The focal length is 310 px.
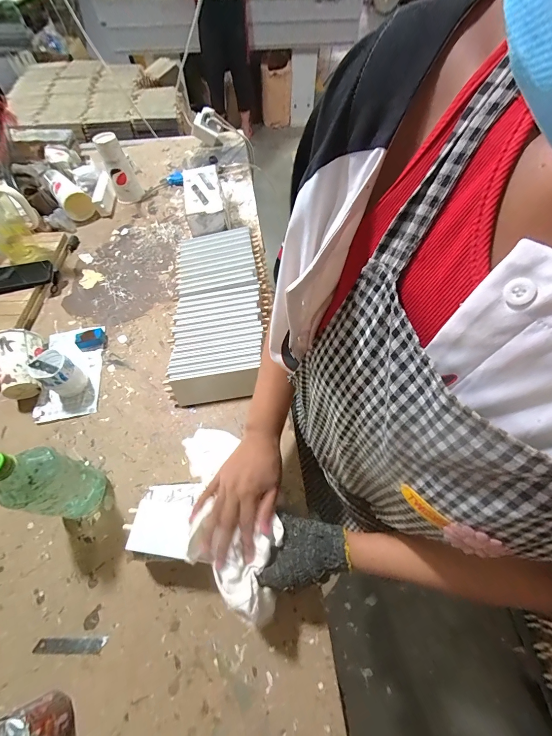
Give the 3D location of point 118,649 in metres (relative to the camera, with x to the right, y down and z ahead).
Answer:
(-0.218, 0.389, 0.428)

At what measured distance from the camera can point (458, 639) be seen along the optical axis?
1113mm

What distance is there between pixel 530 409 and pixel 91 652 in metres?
0.60

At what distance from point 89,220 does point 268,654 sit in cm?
121.9

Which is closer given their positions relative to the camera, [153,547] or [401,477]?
[401,477]

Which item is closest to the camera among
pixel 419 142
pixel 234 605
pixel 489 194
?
pixel 489 194

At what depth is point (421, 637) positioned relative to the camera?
3.623 feet

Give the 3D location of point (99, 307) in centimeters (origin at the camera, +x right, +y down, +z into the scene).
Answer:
(-45.0, -15.4, 79.0)

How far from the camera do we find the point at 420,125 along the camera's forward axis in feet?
0.60

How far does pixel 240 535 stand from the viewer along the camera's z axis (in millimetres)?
399

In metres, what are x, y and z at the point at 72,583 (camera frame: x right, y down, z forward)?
(-0.311, 0.330, 0.475)

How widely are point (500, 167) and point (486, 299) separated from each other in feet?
0.20

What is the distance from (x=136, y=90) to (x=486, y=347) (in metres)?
2.85

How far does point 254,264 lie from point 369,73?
55.6 cm

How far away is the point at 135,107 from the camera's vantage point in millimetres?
1757

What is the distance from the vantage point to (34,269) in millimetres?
901

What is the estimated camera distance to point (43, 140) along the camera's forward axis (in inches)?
47.75

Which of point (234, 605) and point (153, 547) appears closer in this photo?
point (234, 605)

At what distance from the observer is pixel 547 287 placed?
14.3 cm

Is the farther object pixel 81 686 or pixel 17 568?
pixel 17 568

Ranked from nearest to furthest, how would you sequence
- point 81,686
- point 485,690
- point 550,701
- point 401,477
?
point 401,477, point 81,686, point 550,701, point 485,690

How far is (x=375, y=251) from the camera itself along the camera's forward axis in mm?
211

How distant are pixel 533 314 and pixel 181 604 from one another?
54.2 cm
